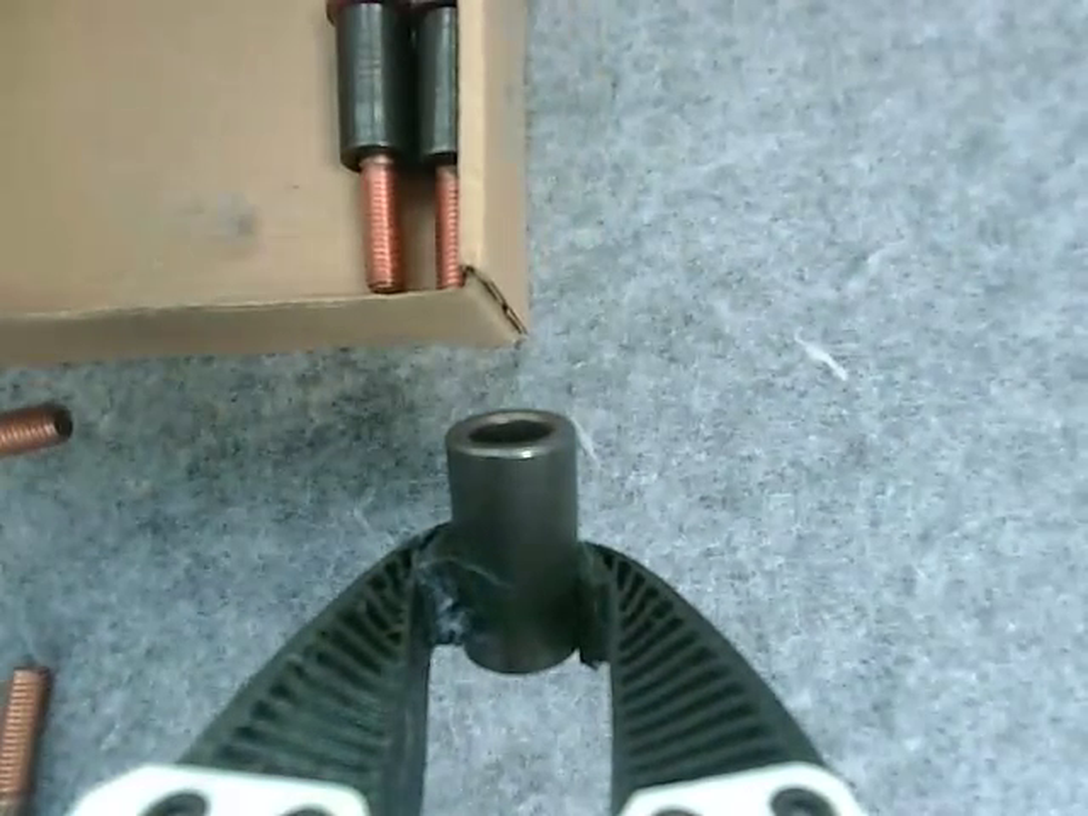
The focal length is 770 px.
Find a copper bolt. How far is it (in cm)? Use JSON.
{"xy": [43, 425], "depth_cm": 18.6}
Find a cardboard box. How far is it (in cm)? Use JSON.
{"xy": [179, 199], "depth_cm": 19.3}
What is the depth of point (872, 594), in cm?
16.7
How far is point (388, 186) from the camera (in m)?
0.176
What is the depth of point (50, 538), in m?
0.190
